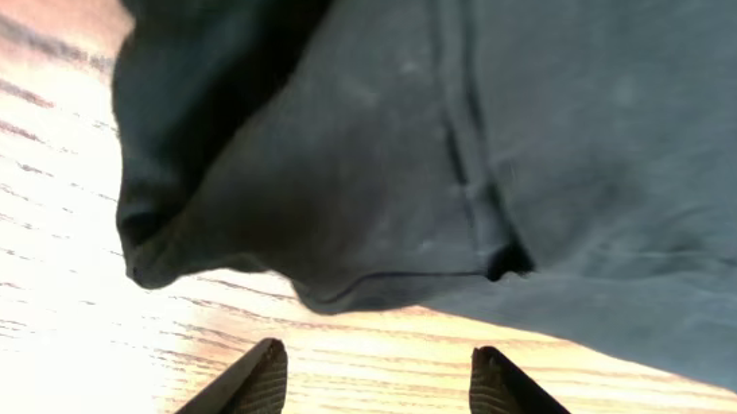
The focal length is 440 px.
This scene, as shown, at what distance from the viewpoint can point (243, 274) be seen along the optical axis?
0.368ft

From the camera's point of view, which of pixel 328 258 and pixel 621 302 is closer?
pixel 328 258

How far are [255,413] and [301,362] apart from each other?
62 mm

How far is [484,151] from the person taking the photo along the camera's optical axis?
106 mm

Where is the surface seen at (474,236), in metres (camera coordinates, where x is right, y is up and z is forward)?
(0.029, -0.008, 0.118)

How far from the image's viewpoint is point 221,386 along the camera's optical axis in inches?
2.81

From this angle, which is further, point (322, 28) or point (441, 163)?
point (441, 163)

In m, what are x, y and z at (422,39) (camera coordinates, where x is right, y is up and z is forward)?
(0.011, 0.034, 0.088)

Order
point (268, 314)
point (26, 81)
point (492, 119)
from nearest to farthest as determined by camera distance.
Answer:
point (26, 81) < point (492, 119) < point (268, 314)

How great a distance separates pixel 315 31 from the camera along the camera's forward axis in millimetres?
83

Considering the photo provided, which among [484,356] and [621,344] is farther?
[621,344]

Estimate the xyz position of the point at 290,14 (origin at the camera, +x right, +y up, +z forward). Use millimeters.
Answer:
(-14, 36, 81)

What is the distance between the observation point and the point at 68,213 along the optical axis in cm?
9.4

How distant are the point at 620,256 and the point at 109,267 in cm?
14.1

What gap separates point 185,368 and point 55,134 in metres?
0.074

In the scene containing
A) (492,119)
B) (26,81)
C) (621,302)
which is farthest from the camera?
(621,302)

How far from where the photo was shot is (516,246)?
123 millimetres

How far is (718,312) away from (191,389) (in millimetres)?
195

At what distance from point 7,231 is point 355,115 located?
0.077 meters

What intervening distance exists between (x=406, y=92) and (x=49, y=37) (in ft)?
0.215

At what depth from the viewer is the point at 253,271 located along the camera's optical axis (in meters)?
0.112

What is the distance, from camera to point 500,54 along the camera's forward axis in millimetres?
93

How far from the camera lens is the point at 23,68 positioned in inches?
3.06
